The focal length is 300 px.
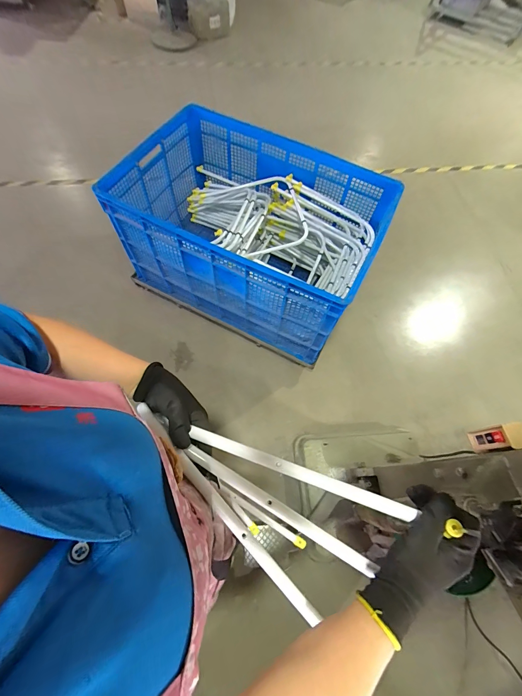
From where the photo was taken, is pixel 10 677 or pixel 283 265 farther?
pixel 283 265

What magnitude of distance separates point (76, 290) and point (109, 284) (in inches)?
7.63

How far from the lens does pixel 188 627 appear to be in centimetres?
18.1

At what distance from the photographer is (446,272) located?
6.629ft

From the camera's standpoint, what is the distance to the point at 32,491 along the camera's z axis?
0.160 meters

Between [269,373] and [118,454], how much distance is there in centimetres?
132.3

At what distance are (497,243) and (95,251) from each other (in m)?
2.755

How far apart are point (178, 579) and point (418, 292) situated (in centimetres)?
206.6

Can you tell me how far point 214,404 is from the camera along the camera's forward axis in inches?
57.52

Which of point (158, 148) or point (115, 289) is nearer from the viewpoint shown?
point (158, 148)

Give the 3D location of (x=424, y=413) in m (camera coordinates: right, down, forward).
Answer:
(0.818, 0.329, 1.483)

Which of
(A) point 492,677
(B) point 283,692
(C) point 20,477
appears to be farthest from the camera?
(A) point 492,677

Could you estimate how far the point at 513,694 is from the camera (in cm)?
110.0

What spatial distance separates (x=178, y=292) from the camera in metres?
1.579

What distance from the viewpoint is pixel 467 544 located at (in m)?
0.301

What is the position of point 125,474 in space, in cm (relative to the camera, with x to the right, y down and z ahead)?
(-9.3, 8.6, 20.3)

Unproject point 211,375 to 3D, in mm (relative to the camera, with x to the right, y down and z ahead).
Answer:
(-251, 139, 1517)

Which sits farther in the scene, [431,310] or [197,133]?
[431,310]

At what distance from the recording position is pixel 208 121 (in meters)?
1.375

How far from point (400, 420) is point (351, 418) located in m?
0.246

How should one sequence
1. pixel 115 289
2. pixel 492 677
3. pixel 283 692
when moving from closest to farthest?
pixel 283 692 < pixel 492 677 < pixel 115 289

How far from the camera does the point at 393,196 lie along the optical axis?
3.919ft

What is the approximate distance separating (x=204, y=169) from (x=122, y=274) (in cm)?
73.2
